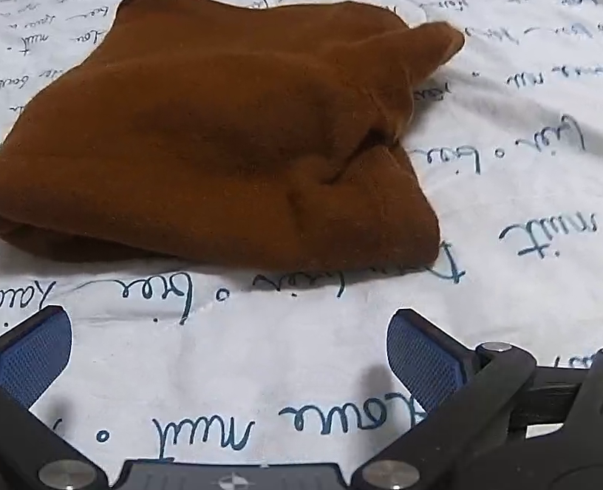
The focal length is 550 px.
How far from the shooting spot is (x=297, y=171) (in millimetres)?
216

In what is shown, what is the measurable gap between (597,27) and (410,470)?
387 millimetres

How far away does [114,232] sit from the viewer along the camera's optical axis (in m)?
0.207

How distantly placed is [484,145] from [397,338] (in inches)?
6.29

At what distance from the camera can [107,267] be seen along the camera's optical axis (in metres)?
0.220

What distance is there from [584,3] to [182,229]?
1.207 ft

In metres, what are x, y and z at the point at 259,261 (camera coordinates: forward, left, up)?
(0.208, 0.016, -0.006)

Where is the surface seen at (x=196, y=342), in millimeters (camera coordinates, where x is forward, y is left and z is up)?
(190, 37, -35)

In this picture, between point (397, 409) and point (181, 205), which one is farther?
point (181, 205)

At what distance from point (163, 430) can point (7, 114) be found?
0.295 meters

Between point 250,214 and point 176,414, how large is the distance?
0.265 feet

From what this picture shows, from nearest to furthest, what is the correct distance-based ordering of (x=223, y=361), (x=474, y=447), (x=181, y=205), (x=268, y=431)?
(x=474, y=447)
(x=268, y=431)
(x=223, y=361)
(x=181, y=205)

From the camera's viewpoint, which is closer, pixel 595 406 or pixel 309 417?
pixel 595 406

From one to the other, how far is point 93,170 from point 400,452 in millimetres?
184

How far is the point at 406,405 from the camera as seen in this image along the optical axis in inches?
6.42

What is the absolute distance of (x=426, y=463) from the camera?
6.5 cm

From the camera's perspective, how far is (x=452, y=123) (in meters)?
0.279

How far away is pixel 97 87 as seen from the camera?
234mm

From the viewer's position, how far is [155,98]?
222mm

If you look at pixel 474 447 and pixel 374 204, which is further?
pixel 374 204

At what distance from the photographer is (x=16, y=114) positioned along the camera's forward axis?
13.82 inches

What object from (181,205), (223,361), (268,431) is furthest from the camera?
(181,205)

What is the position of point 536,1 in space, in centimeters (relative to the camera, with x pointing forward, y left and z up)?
(38.1, -19.4, 18.7)
